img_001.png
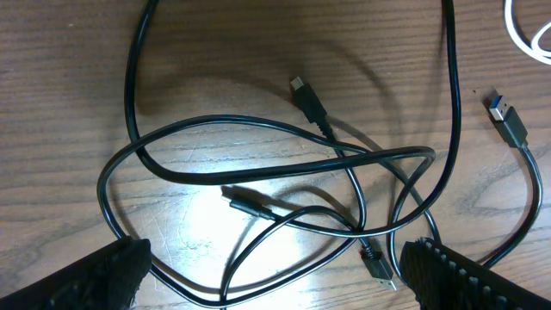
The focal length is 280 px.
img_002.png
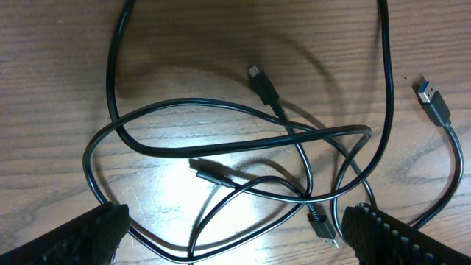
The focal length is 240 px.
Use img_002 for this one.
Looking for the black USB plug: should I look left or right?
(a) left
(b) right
(b) right
